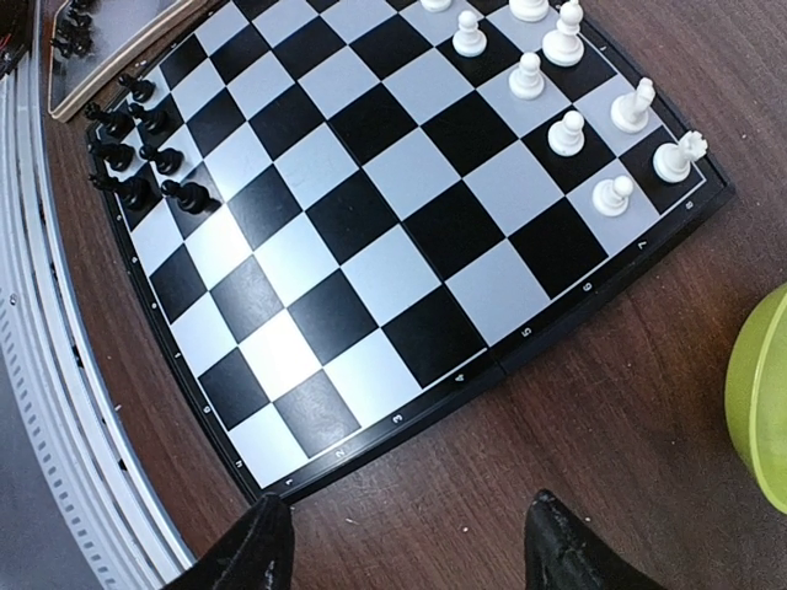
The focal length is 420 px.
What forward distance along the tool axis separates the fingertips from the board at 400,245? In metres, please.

That'd be 0.106 metres.

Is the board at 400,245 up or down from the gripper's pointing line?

In the gripper frame, the vertical direction toward the board at 400,245 is up.

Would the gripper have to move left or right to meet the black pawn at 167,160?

The answer is left.

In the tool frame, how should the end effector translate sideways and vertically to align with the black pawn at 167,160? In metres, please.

Shift 0.127 metres to the left and 0.074 metres up.

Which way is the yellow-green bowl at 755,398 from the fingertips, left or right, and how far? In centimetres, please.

Should be 12.9 centimetres to the right.

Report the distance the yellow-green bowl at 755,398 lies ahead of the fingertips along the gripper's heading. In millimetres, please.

Roughly 24 millimetres.

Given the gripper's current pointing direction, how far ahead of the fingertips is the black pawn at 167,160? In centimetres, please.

About 14.3 centimetres, forward only.

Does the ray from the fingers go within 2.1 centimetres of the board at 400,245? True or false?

false

